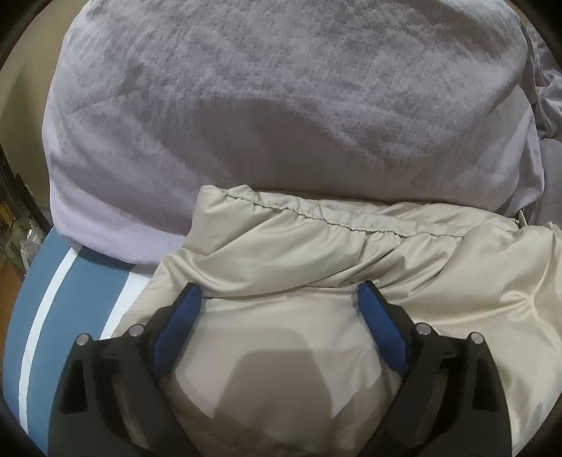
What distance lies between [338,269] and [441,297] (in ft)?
0.192

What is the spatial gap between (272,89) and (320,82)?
0.058 ft

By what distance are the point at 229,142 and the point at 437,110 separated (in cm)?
9.1

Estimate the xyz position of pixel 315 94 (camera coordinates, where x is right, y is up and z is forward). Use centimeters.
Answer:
(1.3, 4.9, 6.7)

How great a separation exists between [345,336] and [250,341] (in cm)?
4.4

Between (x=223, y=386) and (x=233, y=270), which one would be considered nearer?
(x=223, y=386)

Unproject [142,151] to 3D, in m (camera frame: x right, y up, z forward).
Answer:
(-0.070, 0.039, 0.088)

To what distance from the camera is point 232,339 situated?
0.087 m

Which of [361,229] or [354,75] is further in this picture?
[361,229]

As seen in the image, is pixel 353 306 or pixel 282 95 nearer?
pixel 282 95

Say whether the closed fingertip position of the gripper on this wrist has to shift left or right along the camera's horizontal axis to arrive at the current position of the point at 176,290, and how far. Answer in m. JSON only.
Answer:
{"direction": "left", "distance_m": 0.054}

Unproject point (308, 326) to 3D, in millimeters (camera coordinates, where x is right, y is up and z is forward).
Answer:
(13, -45, 93)

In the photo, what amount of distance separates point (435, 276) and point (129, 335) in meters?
0.142

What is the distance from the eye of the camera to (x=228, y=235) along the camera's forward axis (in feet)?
0.325

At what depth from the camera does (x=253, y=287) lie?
0.098 metres

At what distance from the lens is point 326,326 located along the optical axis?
0.093 m

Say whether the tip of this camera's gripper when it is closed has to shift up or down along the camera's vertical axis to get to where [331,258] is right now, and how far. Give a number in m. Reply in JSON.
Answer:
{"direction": "up", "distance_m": 0.022}

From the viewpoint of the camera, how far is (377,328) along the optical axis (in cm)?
8.1

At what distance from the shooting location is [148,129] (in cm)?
8.1

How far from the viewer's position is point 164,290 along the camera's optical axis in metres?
0.096

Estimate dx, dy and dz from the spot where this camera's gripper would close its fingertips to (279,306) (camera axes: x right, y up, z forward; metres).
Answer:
(0.000, -0.003, -0.030)

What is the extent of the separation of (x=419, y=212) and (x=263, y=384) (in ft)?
0.381

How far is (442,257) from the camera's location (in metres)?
0.088

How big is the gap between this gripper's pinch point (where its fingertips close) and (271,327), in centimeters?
4.0

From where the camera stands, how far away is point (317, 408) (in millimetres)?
65
